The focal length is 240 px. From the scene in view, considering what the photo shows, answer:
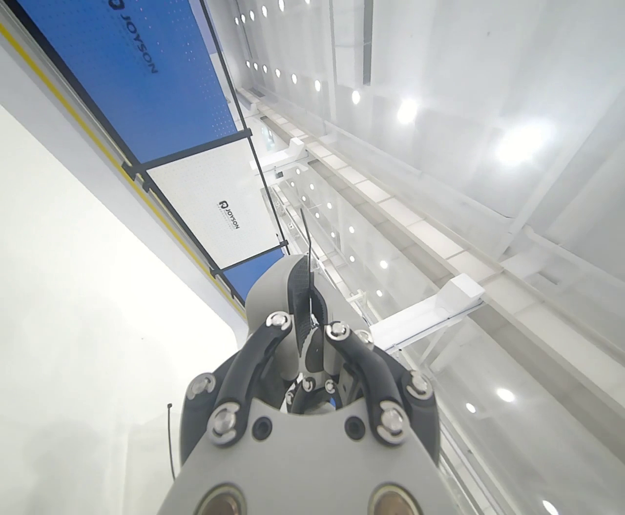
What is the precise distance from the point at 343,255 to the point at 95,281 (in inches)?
247.96

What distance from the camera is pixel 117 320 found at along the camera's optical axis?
0.316m

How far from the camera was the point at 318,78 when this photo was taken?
464.8 centimetres

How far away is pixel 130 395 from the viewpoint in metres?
0.285

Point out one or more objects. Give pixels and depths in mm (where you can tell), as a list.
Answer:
- zip tie (306, 234)
- plain white table (73, 293): 264 mm

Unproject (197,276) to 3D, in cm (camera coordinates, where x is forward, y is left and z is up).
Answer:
(260.6, 130.2, -6.1)

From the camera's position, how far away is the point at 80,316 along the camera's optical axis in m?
0.260

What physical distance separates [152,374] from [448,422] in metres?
5.967

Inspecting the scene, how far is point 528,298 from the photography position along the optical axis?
8.254 feet

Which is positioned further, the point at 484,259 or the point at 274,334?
the point at 484,259

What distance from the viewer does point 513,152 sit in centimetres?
240.1

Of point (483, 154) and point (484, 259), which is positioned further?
point (484, 259)

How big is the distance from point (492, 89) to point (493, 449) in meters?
5.388

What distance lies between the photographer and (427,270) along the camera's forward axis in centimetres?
369.2

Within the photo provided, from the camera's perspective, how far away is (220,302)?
308.7 cm

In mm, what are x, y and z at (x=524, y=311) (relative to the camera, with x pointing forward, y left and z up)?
(2441, -2446, -443)

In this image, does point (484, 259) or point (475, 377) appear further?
point (475, 377)

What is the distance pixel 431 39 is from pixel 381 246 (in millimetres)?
3195
